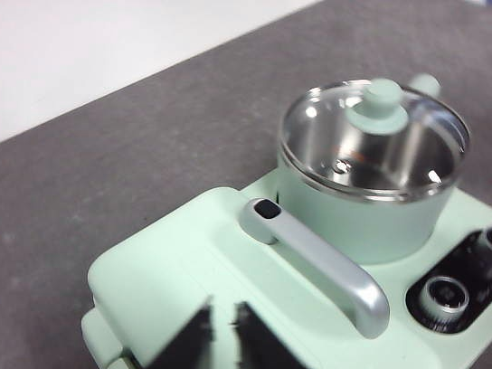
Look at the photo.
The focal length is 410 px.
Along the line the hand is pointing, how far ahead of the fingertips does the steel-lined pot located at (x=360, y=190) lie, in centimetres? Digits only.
19.3

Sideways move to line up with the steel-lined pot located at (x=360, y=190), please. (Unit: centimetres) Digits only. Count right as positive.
10.1

